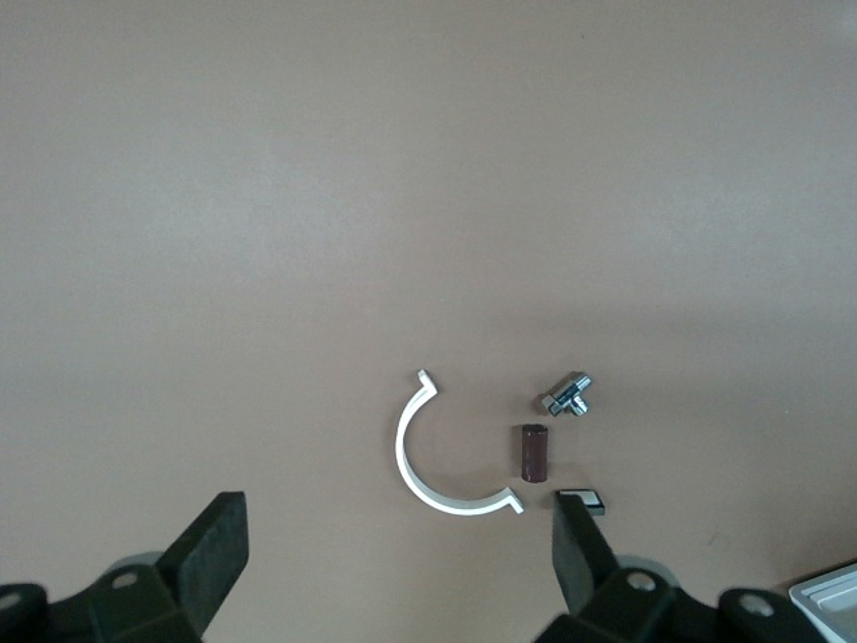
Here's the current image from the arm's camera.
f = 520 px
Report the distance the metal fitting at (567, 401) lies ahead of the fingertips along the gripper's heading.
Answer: 41.6 cm
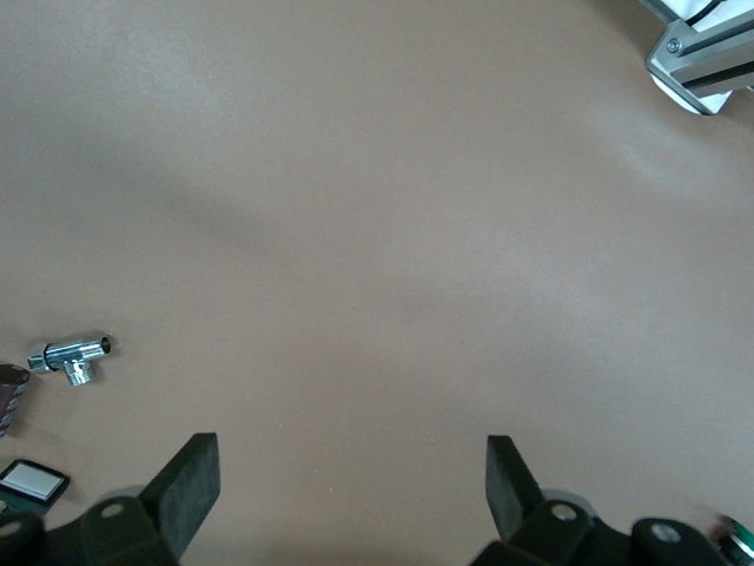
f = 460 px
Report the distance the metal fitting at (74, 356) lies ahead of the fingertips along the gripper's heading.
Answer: 21.4 cm
